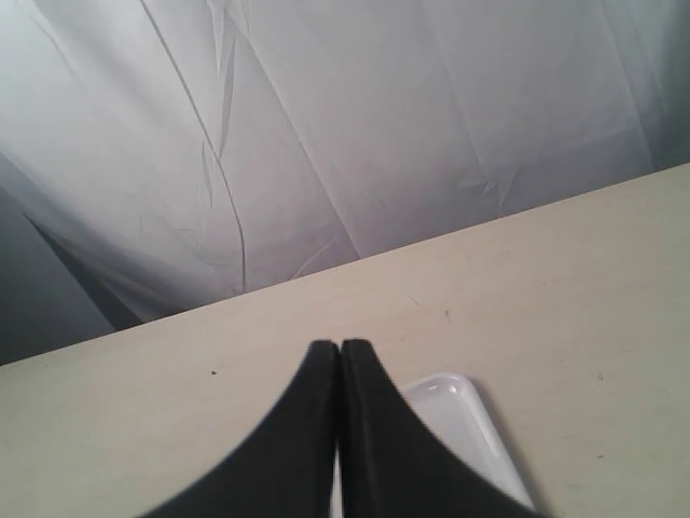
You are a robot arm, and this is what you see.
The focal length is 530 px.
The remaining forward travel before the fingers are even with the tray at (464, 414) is 0.283 m.
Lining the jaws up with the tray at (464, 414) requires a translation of 0.110 m to the right and 0.238 m down.
